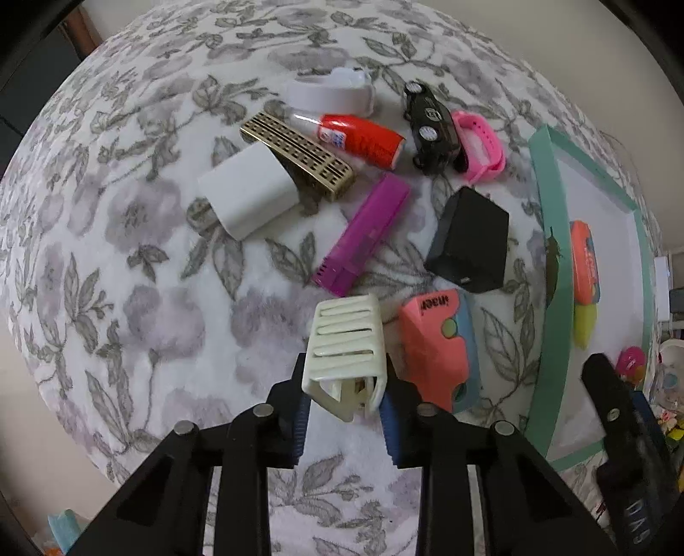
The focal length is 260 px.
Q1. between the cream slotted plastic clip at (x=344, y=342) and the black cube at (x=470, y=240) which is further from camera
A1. the black cube

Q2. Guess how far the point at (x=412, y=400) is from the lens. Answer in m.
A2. 0.087 m

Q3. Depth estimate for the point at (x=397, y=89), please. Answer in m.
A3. 0.163 m

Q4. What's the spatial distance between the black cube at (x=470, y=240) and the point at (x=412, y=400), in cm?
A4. 8.8 cm

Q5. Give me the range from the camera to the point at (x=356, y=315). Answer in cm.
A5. 11.2 cm

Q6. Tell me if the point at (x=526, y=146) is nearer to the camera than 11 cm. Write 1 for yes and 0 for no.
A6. 0

